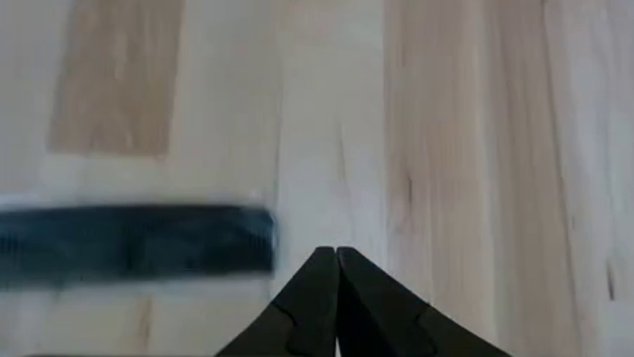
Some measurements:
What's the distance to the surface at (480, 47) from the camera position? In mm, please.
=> About 206 mm
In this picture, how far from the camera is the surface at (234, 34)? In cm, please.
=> About 19.0 cm
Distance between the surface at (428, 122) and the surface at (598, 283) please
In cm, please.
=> About 9.3 cm
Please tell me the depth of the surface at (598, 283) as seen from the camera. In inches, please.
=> About 7.3 in
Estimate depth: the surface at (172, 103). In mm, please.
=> About 179 mm
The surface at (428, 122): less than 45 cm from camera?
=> Yes
